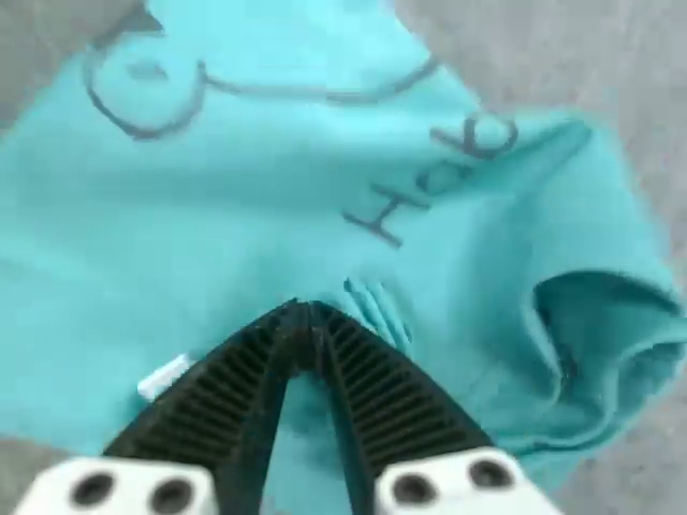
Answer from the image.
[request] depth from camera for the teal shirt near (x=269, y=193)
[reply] Approx. 5.3 inches.
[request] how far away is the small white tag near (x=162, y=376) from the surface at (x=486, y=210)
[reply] Approx. 4.1 inches.
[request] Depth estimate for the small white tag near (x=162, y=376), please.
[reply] Approx. 5.5 inches.
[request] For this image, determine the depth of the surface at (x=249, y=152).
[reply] Approx. 5.1 inches.
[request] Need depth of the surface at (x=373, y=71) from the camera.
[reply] Approx. 5.1 inches.
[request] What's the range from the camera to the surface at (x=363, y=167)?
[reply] Approx. 5.2 inches.
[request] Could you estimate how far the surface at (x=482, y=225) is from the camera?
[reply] Approx. 5.5 inches.
